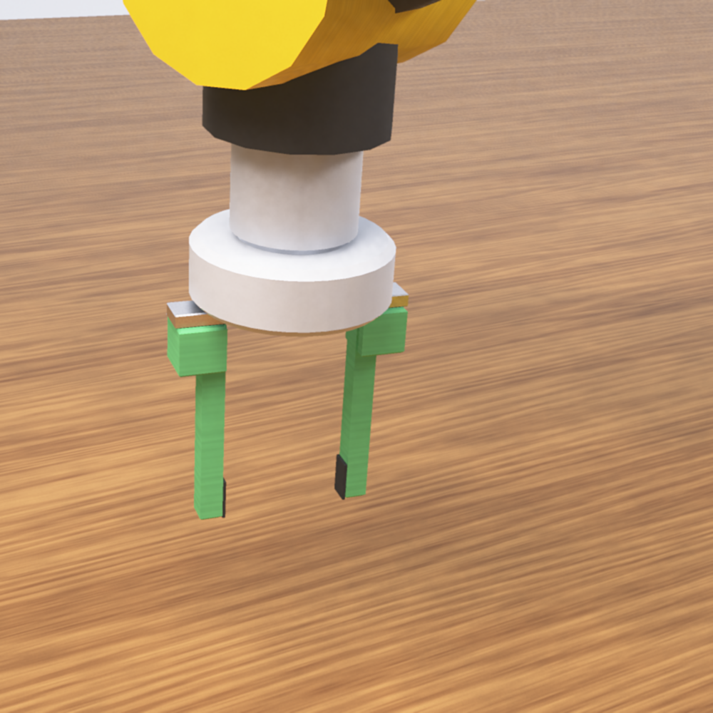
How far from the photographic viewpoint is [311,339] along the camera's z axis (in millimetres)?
1092

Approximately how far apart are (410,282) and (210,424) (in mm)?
723

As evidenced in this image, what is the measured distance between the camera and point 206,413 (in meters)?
0.550

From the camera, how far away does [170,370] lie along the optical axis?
3.342 feet

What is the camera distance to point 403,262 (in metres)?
1.332

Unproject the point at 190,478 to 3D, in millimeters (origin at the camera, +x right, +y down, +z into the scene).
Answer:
(-104, 76, 824)

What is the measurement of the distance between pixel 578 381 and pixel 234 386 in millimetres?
259

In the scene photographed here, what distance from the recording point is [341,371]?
3.332 ft

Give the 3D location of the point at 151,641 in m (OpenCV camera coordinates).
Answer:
(-0.099, 0.138, 0.640)

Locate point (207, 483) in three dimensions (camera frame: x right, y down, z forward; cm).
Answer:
(-6.4, 5.4, 56.5)

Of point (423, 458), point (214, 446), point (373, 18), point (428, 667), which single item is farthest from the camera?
point (423, 458)

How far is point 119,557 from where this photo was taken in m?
0.723

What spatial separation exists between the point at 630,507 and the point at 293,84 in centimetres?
40.8

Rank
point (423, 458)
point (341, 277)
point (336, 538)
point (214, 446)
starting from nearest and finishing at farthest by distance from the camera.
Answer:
point (341, 277) → point (214, 446) → point (336, 538) → point (423, 458)

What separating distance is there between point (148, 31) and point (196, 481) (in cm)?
19.7

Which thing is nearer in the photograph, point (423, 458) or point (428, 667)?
point (428, 667)

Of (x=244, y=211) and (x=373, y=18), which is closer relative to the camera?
(x=373, y=18)

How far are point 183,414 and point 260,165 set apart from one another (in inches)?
17.78

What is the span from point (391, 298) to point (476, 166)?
1.328 m

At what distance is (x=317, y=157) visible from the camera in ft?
1.630

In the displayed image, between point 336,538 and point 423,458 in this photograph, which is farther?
point 423,458

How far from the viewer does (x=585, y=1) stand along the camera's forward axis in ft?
17.284

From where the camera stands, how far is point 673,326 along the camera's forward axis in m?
1.126
